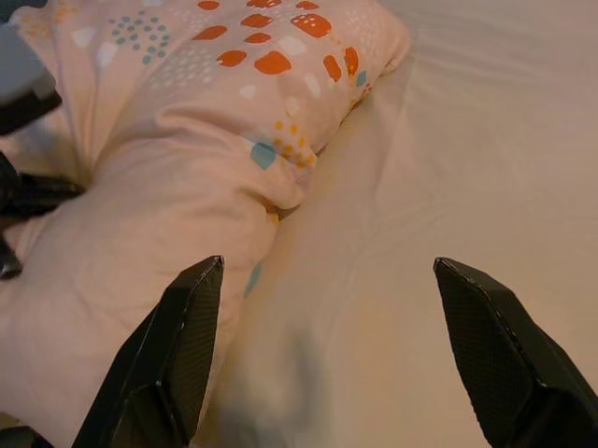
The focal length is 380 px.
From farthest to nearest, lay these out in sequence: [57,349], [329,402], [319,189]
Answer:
[319,189] > [329,402] > [57,349]

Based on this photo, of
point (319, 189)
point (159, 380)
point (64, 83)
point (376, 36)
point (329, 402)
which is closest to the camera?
point (159, 380)

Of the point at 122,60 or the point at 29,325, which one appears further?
the point at 122,60

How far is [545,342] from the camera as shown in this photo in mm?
74

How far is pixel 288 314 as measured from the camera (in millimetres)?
263

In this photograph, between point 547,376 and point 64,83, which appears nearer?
point 547,376

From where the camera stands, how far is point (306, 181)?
32.8cm

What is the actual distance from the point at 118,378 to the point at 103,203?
18.1cm

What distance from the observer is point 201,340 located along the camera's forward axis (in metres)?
0.089

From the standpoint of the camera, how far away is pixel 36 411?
18.2 centimetres

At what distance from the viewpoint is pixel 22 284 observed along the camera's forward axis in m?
0.196

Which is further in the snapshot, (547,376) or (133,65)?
(133,65)

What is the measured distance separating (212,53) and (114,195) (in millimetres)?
142

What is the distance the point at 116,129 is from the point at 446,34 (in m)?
0.516

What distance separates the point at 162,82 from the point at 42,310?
169mm

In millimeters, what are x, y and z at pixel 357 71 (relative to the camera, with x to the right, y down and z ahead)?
(62, -158, 405)

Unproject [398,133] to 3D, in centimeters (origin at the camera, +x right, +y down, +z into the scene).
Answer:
(10.7, -9.3, 40.9)

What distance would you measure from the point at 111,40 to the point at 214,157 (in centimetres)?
14.9

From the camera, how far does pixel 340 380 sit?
0.237 m

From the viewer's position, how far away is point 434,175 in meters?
0.356

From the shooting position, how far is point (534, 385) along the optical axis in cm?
6.8

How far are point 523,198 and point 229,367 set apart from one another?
0.879 feet

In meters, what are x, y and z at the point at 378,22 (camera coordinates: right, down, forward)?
(0.099, -0.244, 0.470)
